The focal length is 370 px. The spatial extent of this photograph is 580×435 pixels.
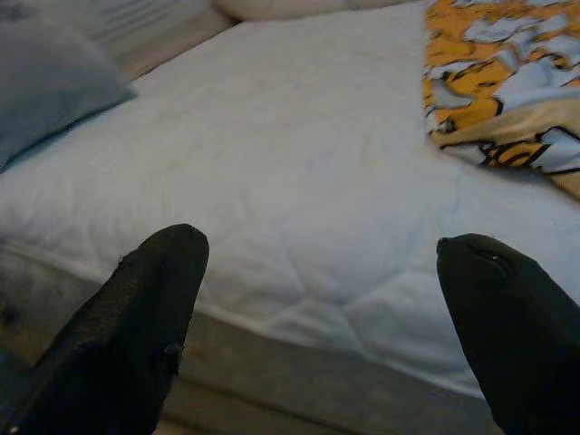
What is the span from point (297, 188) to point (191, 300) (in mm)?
376

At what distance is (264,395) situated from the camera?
0.532m

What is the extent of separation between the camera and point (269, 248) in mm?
415

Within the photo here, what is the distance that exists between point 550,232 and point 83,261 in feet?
1.830

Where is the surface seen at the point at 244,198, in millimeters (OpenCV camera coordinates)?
(-61, -26, 471)

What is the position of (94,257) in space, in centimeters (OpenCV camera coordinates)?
(-27.1, 5.3, 50.7)

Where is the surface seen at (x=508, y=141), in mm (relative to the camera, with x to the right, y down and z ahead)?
(227, -81, 386)

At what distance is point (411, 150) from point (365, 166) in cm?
6.4

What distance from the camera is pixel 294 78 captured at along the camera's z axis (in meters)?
0.774

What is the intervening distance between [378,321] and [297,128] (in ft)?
1.116

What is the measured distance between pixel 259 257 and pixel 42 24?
2.590ft

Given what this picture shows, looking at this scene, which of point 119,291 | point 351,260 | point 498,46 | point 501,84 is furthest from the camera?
point 498,46

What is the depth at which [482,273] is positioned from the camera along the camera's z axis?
0.081 meters

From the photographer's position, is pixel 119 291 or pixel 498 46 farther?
pixel 498 46

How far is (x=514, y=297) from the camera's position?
70 mm

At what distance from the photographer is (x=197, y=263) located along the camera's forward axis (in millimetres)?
97

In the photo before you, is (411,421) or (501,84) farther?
(501,84)

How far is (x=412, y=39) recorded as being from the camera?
2.728 ft

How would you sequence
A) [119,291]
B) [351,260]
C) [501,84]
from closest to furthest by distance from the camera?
[119,291]
[351,260]
[501,84]

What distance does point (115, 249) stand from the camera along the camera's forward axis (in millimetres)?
495

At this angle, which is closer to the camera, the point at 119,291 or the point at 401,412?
the point at 119,291

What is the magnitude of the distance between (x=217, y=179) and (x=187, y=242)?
16.98 inches

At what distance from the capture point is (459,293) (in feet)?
0.297
